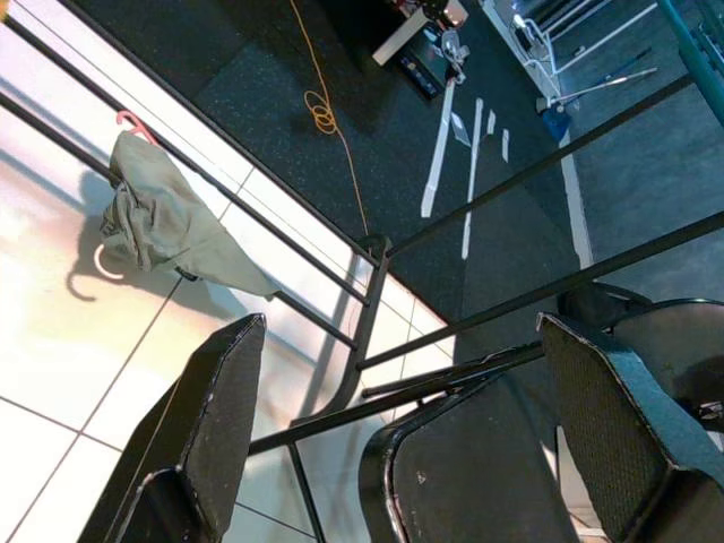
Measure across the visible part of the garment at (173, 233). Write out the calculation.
Physical size: about 14.0 cm
Edge pixels: (137, 265), (206, 206)
Apparent size = sqrt((206 - 137)^2 + (265 - 206)^2) = 91 px
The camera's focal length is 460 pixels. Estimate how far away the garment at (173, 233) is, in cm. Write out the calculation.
Depth = focal length * physical size / apparent size = 460 * 14.0 / 91 = 70.8 cm
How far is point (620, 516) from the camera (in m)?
0.079
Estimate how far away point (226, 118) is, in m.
1.049
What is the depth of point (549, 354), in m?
0.110
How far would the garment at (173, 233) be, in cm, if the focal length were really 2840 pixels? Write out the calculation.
Depth = focal length * physical size / apparent size = 2840 * 14.0 / 91 = 436.9 cm
